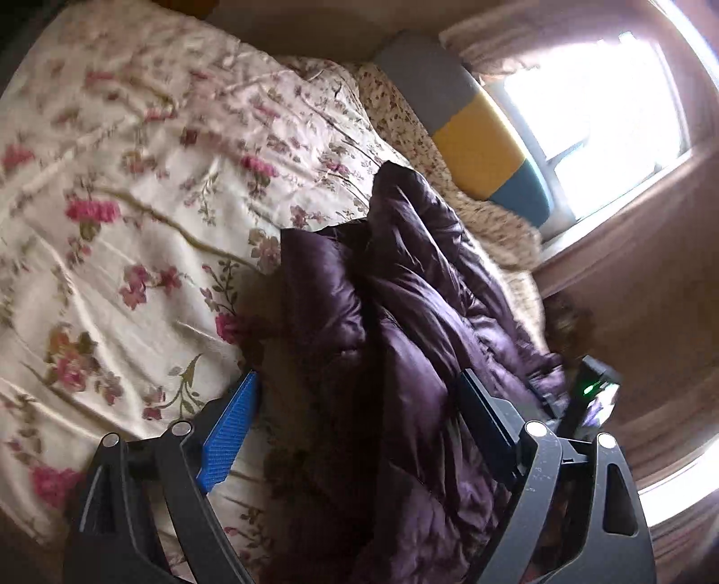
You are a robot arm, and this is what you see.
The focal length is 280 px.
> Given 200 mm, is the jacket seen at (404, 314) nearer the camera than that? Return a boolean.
True
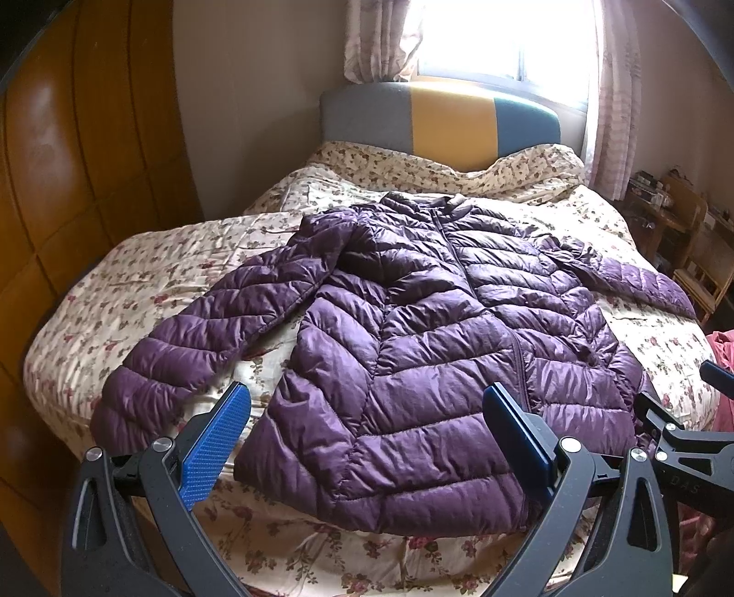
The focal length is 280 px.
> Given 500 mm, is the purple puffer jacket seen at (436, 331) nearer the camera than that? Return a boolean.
True
